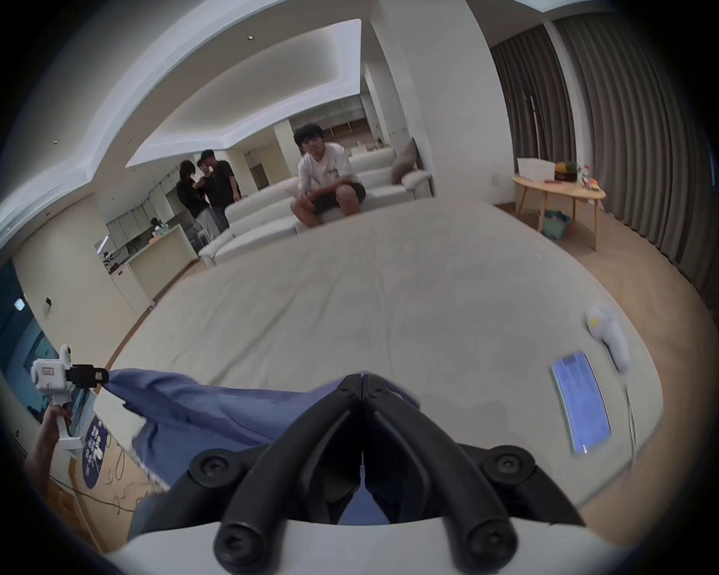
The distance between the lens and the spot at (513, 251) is 45cm.
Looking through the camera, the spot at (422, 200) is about 96cm away.
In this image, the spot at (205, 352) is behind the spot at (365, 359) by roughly 13cm.
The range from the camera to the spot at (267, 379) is 36cm.
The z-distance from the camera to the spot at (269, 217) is 240cm.
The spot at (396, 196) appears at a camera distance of 176cm.
